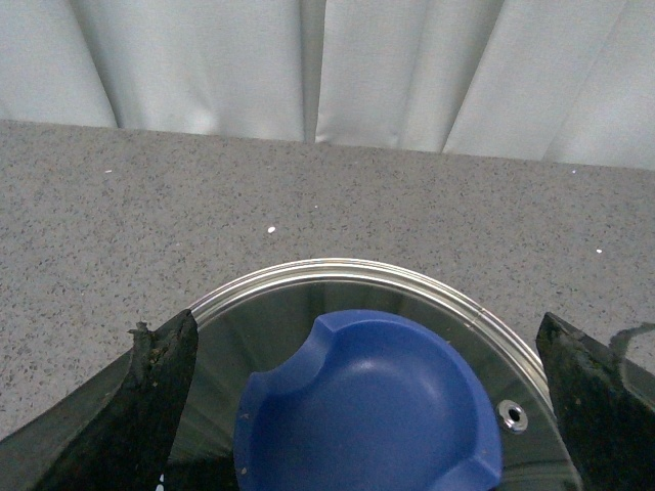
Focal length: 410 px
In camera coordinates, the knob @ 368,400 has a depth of 10.0cm.
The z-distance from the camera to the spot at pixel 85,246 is 29.5cm.
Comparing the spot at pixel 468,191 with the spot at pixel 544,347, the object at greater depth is the spot at pixel 468,191.
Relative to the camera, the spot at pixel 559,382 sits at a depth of 9.2cm.
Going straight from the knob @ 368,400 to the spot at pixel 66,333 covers 22.6cm.
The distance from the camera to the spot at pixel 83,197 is 32.8cm.
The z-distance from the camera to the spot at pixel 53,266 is 28.1cm.
